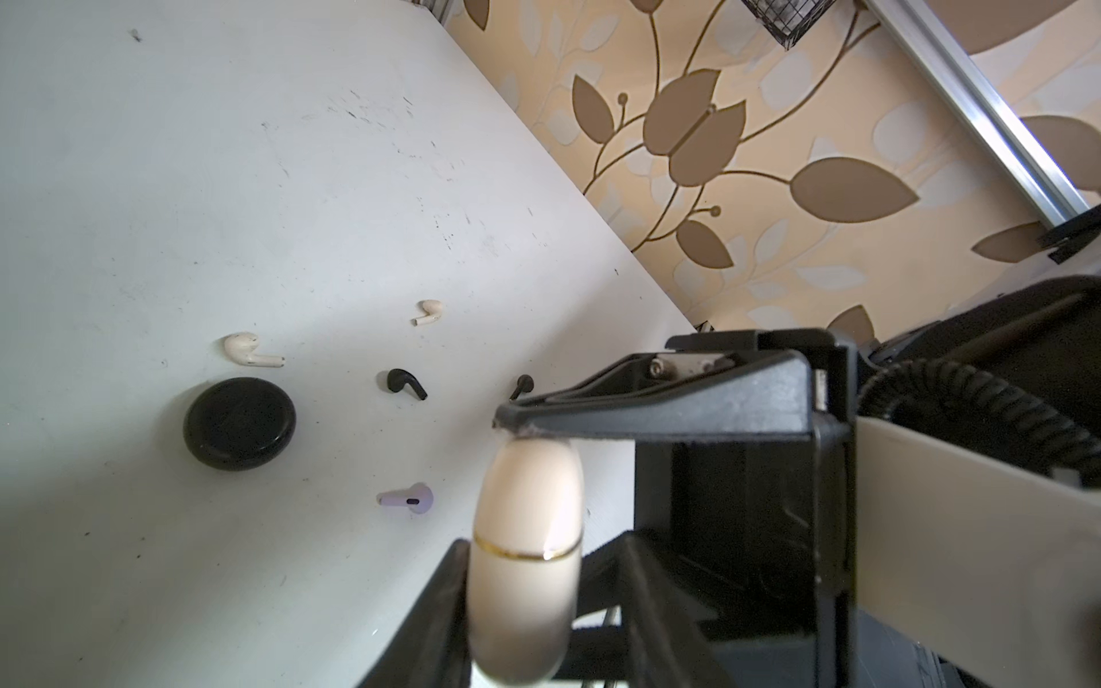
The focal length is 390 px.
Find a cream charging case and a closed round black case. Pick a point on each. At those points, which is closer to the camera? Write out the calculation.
Cream charging case: pixel (523, 566), depth ≈ 6.8 cm
Closed round black case: pixel (239, 422), depth ≈ 20.8 cm
Compare the depths: 6.8 < 20.8
Closer: cream charging case
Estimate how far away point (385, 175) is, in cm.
39.5
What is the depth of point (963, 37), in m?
0.445
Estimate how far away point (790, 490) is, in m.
0.108
